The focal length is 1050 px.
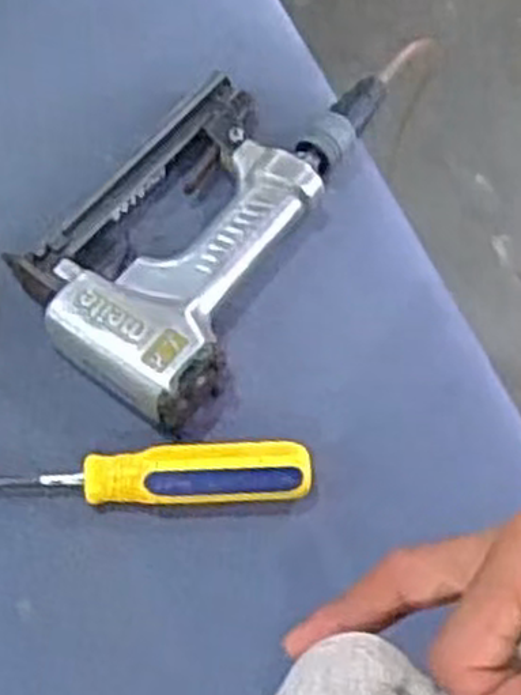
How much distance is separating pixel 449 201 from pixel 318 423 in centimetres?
102.9

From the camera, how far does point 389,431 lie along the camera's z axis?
57.3 centimetres

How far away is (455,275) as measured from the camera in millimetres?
1479

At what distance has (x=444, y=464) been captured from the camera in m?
0.567

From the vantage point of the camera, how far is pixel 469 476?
1.851 feet

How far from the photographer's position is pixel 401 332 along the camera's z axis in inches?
23.94

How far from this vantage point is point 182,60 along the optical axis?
66.3cm

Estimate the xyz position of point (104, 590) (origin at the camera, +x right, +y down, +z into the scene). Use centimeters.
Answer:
(-7.7, 11.9, 51.2)

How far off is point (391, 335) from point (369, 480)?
0.309 ft

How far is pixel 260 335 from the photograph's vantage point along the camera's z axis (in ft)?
1.892

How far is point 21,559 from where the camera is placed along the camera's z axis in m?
0.516

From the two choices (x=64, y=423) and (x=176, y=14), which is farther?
(x=176, y=14)

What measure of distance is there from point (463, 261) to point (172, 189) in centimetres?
94.4

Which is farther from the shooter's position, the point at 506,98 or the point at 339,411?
the point at 506,98

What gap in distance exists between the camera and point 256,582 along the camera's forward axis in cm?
51.9

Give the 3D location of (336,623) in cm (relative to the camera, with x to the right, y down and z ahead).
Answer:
(2.6, 9.4, 36.1)

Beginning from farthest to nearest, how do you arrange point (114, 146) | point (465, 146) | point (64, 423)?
point (465, 146) → point (114, 146) → point (64, 423)

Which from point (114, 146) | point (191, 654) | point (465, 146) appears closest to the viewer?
point (191, 654)

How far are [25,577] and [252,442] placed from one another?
0.131 m

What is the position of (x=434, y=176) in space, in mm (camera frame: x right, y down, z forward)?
(253, -250, 1543)

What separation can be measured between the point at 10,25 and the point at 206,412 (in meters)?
0.292

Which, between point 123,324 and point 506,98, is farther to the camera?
point 506,98

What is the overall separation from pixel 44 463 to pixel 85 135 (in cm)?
21.7
